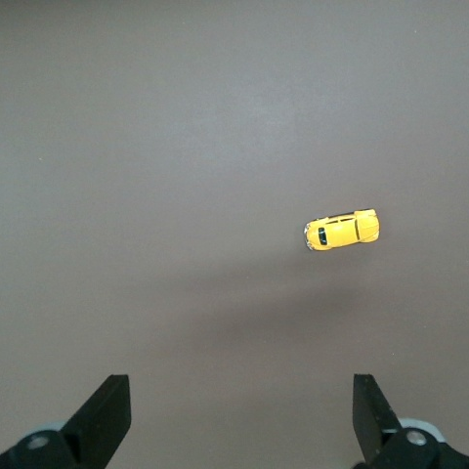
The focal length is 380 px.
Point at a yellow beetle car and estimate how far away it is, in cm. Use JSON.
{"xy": [327, 234], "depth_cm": 53.6}
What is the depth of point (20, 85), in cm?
53.7
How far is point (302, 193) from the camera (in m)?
0.558
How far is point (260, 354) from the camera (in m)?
0.598
